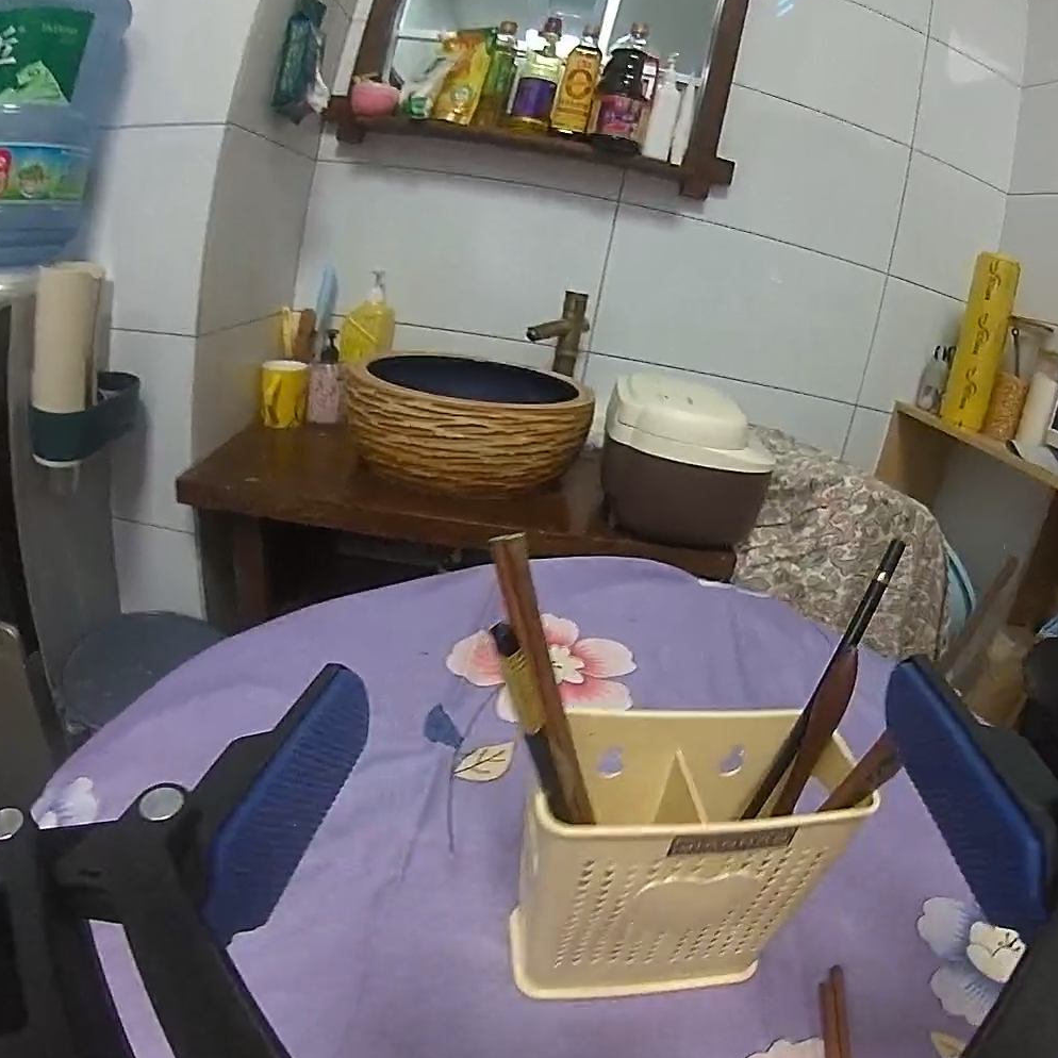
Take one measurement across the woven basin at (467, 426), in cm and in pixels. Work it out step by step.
Real span ≈ 34.1 cm
Edges: (348, 413), (584, 437)
Span in pixels = √((584 - 348)² + (437 - 413)²) = 237 px
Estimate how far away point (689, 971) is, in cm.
27.0
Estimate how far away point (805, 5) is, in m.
1.060
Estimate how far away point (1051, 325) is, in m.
1.089
